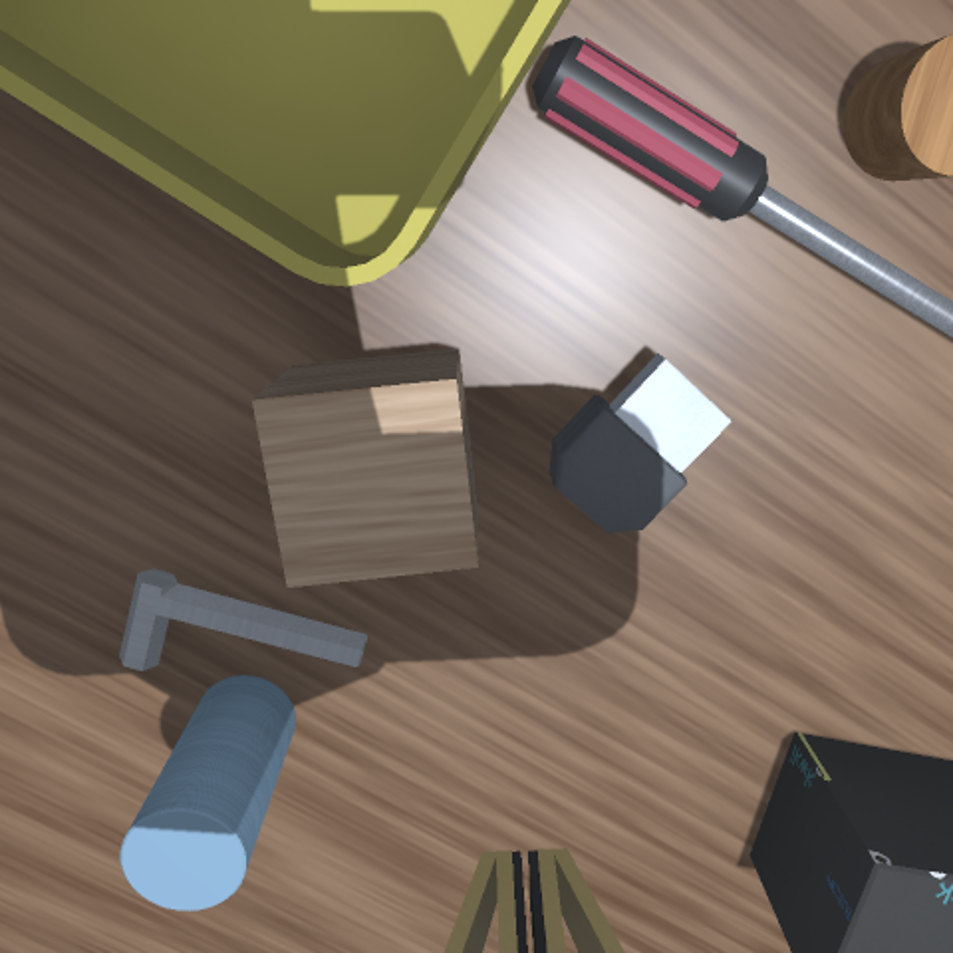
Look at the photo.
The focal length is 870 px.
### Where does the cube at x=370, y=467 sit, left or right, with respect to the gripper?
left

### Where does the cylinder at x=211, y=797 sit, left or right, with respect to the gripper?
left

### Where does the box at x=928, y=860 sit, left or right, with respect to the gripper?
right

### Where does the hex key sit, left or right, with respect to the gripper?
left

